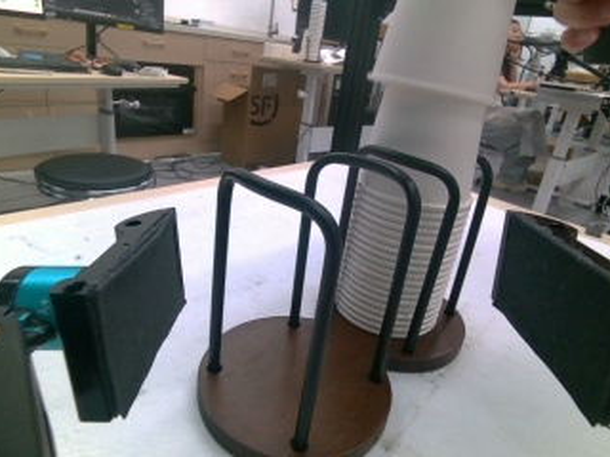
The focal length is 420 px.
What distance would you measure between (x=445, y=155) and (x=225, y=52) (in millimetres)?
2993

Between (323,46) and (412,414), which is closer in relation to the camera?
(412,414)

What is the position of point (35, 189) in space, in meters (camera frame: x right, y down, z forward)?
(-1.330, -0.193, 2.016)

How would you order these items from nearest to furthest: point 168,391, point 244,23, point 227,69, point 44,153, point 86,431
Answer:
point 86,431 → point 168,391 → point 44,153 → point 227,69 → point 244,23

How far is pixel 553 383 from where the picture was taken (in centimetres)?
27.0

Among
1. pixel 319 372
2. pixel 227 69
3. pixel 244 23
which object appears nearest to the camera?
pixel 319 372

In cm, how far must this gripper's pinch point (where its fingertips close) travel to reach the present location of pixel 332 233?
3.6

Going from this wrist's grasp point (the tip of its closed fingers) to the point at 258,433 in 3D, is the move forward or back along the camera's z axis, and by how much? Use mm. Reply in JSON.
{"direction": "forward", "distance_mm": 81}

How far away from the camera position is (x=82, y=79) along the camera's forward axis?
135.3 centimetres

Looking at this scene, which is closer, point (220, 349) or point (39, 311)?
point (39, 311)

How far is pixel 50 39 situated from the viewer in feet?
6.85

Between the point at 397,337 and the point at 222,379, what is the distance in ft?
0.38

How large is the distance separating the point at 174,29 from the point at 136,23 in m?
0.92

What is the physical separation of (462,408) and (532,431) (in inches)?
1.52

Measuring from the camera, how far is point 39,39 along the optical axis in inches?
80.91

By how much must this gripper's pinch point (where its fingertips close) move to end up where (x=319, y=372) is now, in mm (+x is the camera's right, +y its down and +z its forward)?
(-3, 53, 59)

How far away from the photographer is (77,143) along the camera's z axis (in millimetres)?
1932

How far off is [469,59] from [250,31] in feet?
11.50

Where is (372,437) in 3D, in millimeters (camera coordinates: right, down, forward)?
(33, 103, 203)

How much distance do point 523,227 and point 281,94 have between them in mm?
2755

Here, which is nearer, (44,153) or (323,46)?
(44,153)

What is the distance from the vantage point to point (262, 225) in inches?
17.37

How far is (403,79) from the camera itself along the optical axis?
9.14 inches

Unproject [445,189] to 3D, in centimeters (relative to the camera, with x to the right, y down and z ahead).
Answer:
(8.0, -2.2, 23.6)

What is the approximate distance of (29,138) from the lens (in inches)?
69.82

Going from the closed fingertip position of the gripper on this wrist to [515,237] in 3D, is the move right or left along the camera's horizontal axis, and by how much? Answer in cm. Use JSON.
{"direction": "right", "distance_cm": 3.3}

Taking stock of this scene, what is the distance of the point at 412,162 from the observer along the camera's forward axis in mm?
223
